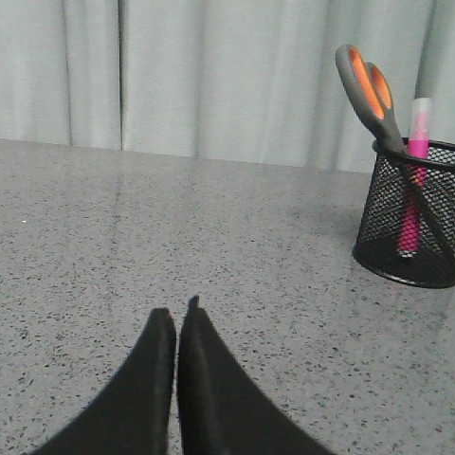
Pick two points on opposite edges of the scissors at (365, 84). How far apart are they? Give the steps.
Physical size ≈ 9.3 cm
Opposite edges: (347, 44), (395, 151)
Apparent size = √((395 - 347)² + (151 - 44)²) = 117 px
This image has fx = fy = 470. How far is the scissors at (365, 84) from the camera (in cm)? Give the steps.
Distance = focal length × physical size / apparent size = 470 × 9.3 / 117 = 37.4 cm
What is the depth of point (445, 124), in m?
0.64
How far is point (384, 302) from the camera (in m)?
0.33
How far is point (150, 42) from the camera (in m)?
0.60
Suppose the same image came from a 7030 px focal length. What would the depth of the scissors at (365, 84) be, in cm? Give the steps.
Distance = focal length × physical size / apparent size = 7030 × 9.3 / 117 = 558.8 cm
